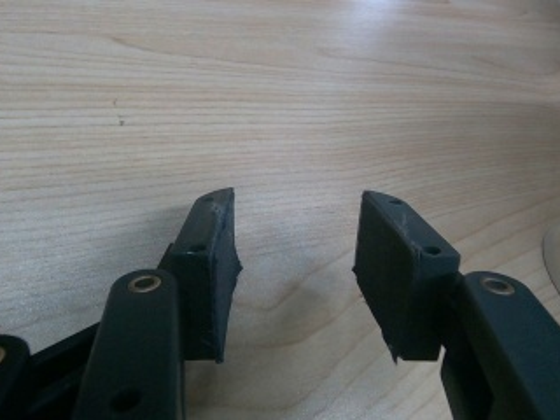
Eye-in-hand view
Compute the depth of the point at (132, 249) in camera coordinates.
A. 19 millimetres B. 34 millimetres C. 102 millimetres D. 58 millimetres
C
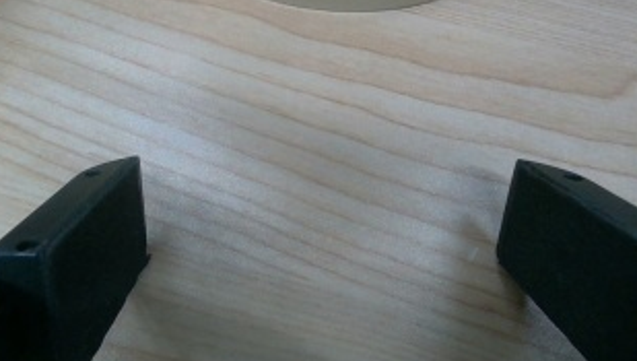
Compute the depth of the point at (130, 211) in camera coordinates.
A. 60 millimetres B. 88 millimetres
B
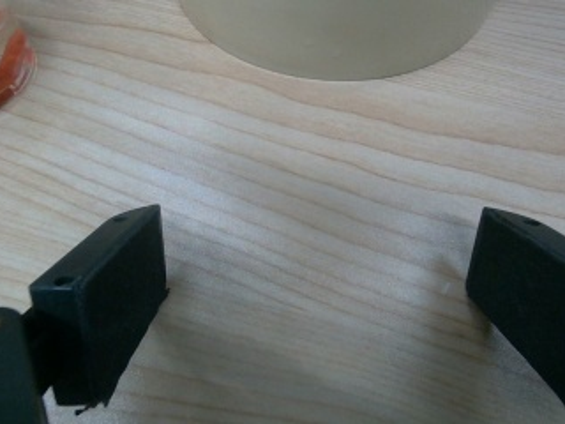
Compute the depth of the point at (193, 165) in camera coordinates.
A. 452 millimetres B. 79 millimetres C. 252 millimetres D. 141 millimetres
D
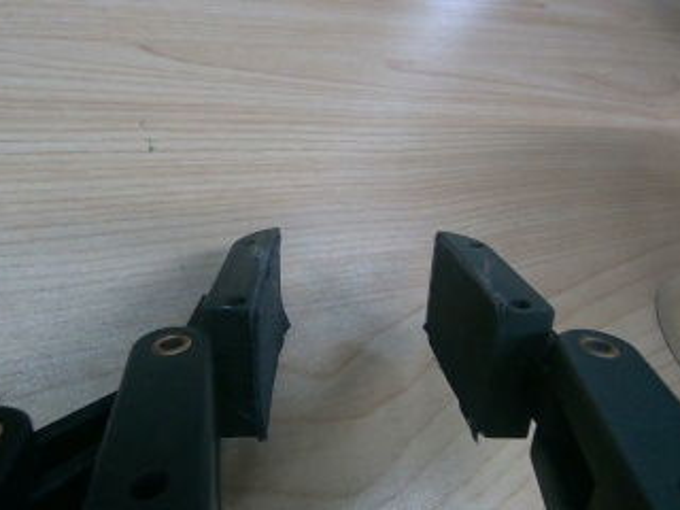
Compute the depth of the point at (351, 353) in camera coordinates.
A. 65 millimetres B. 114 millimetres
B
